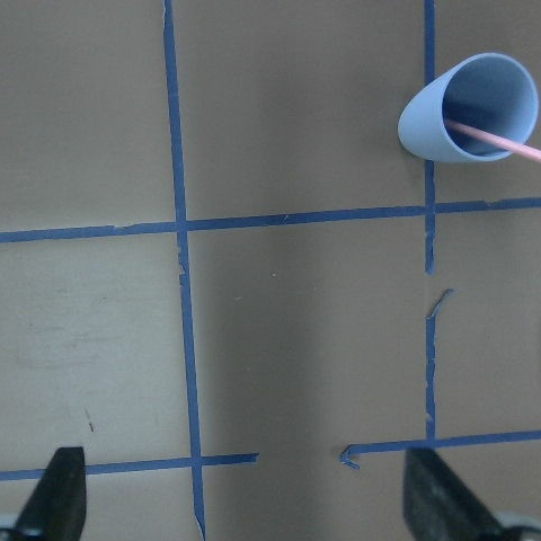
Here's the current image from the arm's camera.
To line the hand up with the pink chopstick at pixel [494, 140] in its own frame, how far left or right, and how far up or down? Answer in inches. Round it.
9 inches right, then 5 inches up

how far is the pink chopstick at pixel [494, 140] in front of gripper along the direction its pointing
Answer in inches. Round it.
10 inches

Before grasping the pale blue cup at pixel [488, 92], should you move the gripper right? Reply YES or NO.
YES

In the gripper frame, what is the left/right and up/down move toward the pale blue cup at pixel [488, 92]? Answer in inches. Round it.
9 inches right, then 7 inches up

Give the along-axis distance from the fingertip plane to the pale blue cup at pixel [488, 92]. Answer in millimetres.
292 millimetres

